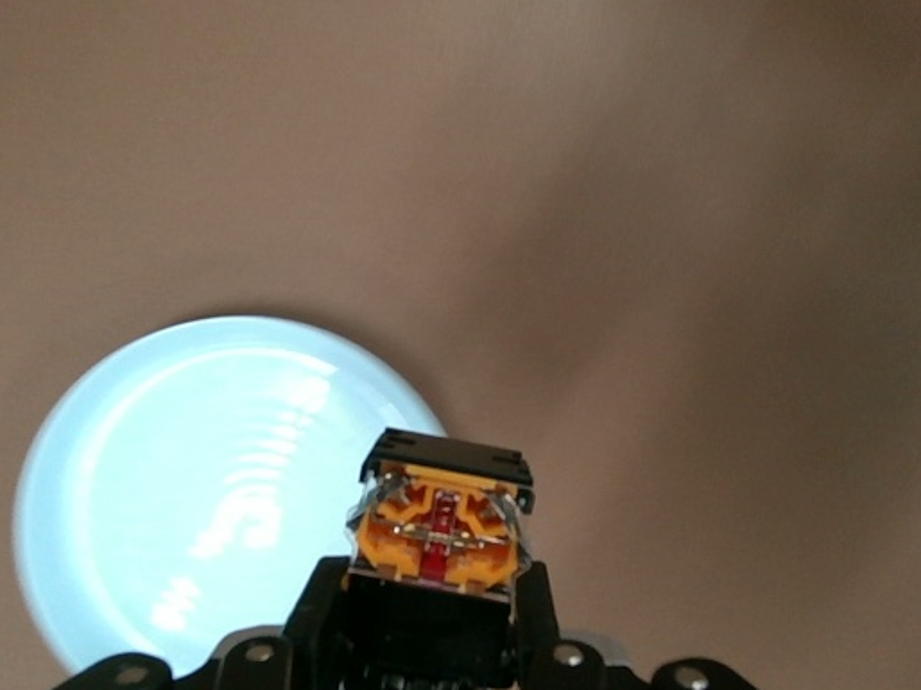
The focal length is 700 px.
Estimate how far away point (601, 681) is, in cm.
11.1
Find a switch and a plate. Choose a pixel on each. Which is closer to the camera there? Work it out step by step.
Switch: at (438, 524), depth ~ 14.2 cm
Plate: at (180, 495), depth ~ 29.8 cm
Compare the depths: 14.2 < 29.8
Closer to the camera: switch
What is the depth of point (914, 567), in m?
0.33
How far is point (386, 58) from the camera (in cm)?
29.7
